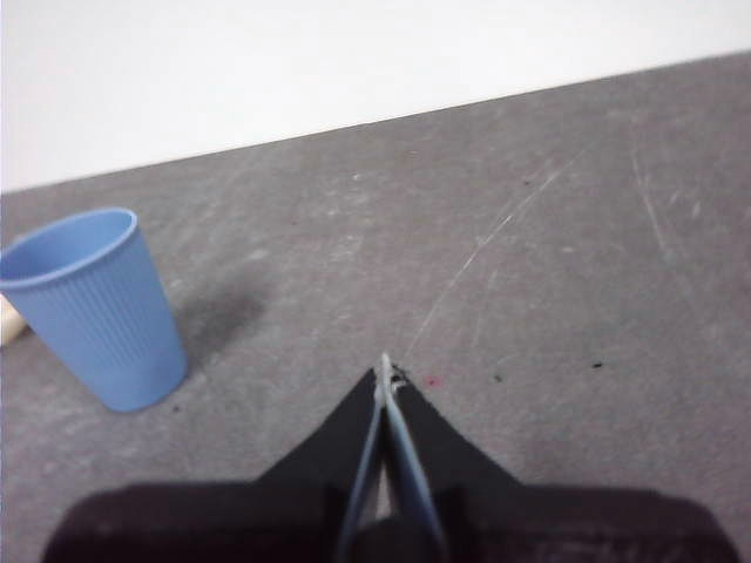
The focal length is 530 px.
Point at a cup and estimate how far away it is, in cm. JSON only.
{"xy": [96, 309], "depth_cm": 28.2}
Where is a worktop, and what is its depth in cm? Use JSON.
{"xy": [562, 269], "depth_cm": 35.9}
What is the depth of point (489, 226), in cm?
42.7
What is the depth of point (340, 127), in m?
0.735
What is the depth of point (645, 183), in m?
0.432
